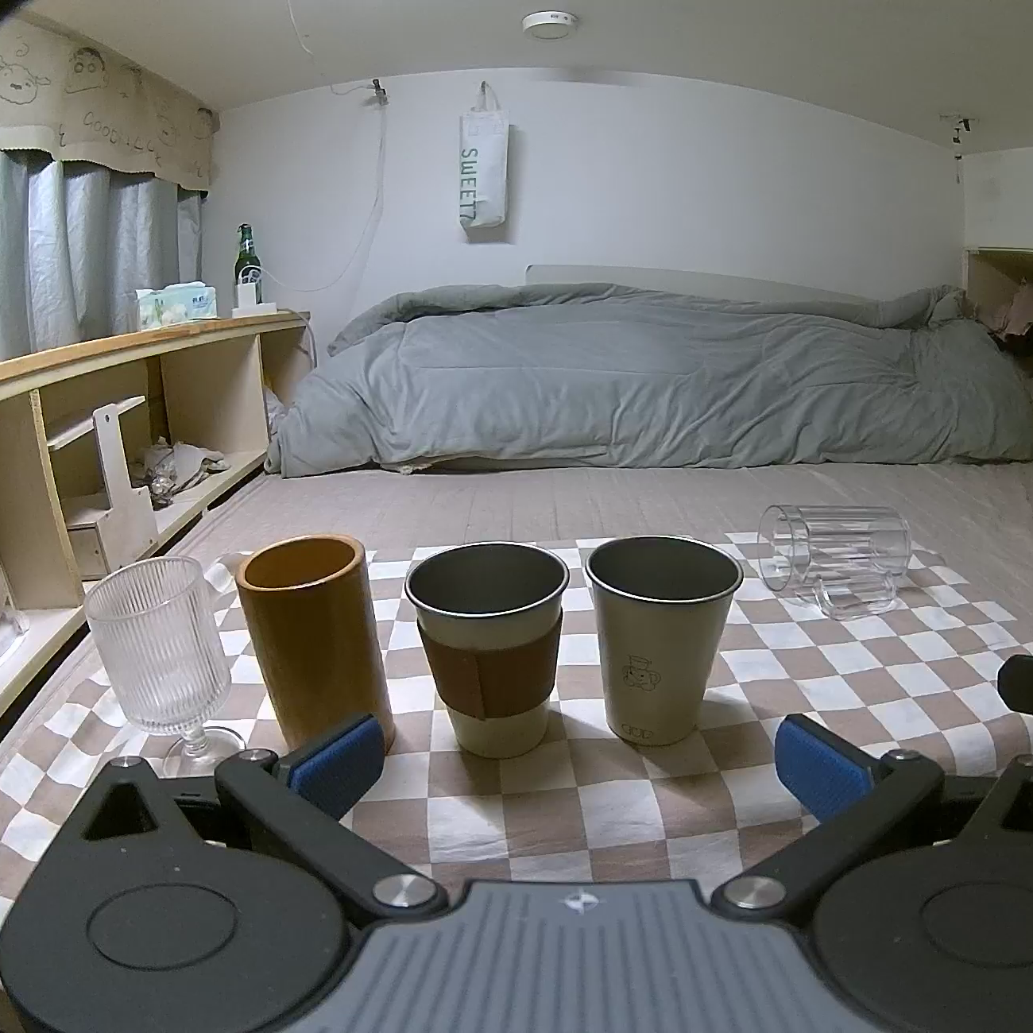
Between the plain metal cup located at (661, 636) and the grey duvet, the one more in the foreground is the plain metal cup.
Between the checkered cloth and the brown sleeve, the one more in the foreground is the brown sleeve.
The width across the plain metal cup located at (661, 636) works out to 6.7 centimeters.
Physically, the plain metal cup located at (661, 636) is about 12.1 centimeters in length.
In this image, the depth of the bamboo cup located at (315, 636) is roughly 27.1 centimeters.
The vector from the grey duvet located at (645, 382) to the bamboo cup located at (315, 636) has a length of 101.7 centimeters.
